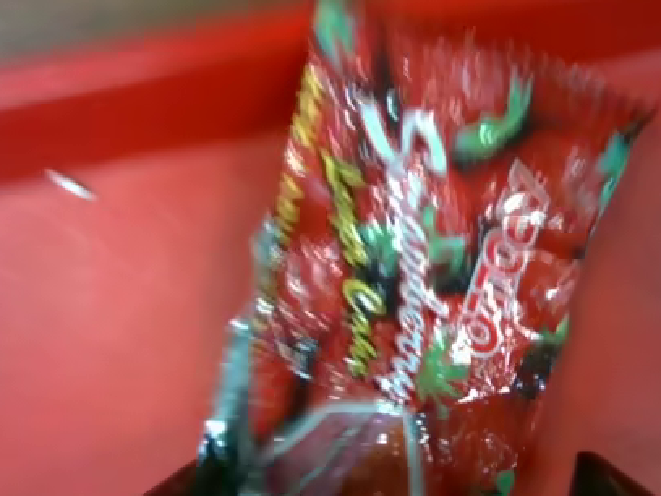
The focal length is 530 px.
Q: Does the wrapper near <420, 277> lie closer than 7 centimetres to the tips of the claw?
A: yes
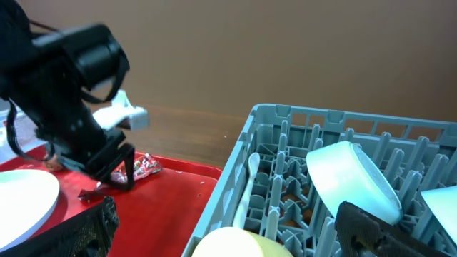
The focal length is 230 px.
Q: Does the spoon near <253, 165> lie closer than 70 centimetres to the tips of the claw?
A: yes
